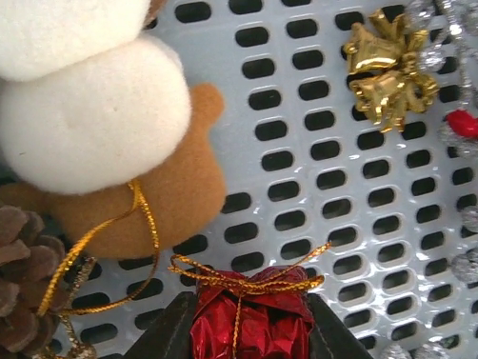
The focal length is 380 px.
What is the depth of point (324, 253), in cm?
12.1
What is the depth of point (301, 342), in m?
0.080
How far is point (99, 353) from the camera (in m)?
0.109
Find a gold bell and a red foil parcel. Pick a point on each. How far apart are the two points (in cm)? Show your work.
Gold bell: at (371, 52), depth ≈ 11.5 cm
Red foil parcel: at (276, 326), depth ≈ 8.1 cm
Gap in the image plane ≈ 7.8 cm
Depth gap = 11.5 - 8.1 = 3.4 cm
Total distance = √(gap in the image plane² + depth gap²) = √(7.8² + 3.4²) = 8.5 cm
